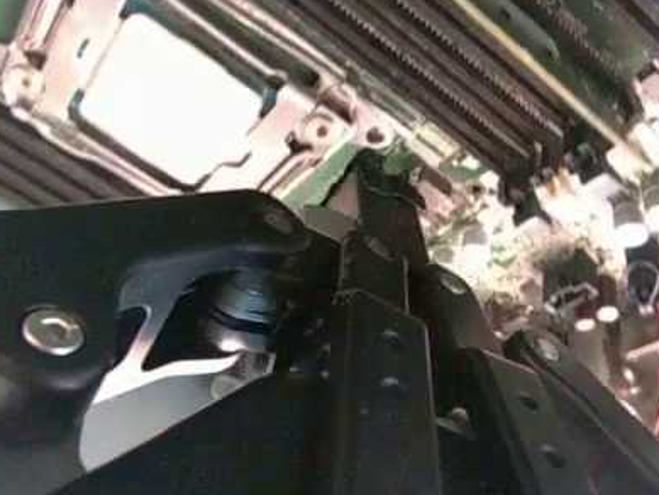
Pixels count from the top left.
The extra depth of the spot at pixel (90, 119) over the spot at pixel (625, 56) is 0.038 m.
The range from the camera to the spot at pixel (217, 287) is 0.108 m.
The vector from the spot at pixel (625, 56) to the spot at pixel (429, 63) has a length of 0.043 m.
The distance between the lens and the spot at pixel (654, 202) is 0.166 m.
